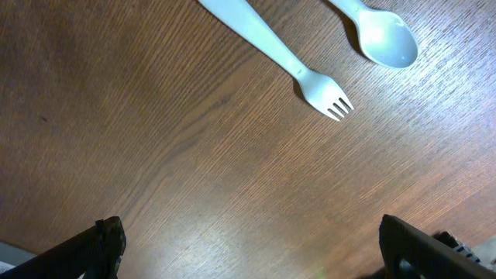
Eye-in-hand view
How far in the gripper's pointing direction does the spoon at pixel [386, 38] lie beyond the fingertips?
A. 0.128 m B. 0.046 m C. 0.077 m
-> A. 0.128 m
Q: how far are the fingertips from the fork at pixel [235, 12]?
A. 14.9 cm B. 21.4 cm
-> A. 14.9 cm
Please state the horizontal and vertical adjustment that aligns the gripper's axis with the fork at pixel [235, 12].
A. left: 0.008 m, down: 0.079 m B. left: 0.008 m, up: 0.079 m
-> B. left: 0.008 m, up: 0.079 m
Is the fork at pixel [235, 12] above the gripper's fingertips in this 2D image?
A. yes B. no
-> A. yes
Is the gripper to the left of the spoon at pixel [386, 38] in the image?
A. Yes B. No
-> A. Yes
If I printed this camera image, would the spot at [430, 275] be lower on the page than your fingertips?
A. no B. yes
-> B. yes
